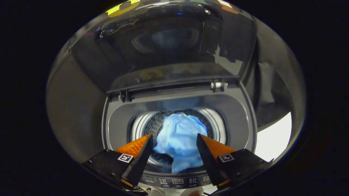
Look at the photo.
### For this image, determine the depth of pixel <116, 72>.
A. 25.3 centimeters B. 71.2 centimeters C. 15.0 centimeters D. 42.4 centimeters
C. 15.0 centimeters

### How much distance separates the camera from the washing machine at pixel <178, 109>?
A. 39.4 centimeters B. 24.3 centimeters C. 63.9 centimeters
B. 24.3 centimeters

### Answer this for the image: the raised lid at pixel <163, 48> closer to the camera than pixel <203, 125>?
A. No B. Yes
B. Yes

